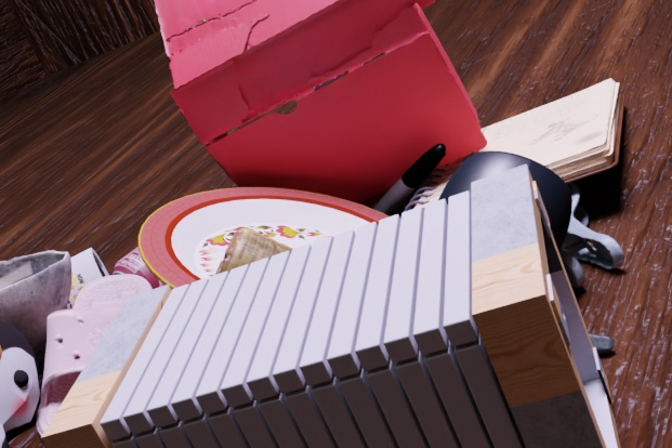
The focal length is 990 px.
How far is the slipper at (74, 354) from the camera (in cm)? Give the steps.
Edge pixels: (147, 281), (36, 429)
Real size across the line of sight ≈ 15.4 cm
Size in pixels = √((147 − 36)² + (429 − 281)²) = 185 px
Depth = focal length × real size ÷ size in pixels = 990 × 15.4 ÷ 185 = 82.4 cm
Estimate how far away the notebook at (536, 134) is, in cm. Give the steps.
Edge pixels: (407, 205), (622, 120)
Real size across the line of sight ≈ 19.7 cm
Size in pixels = √((622 − 407)² + (205 − 120)²) = 231 px
Depth = focal length × real size ÷ size in pixels = 990 × 19.7 ÷ 231 = 84.4 cm
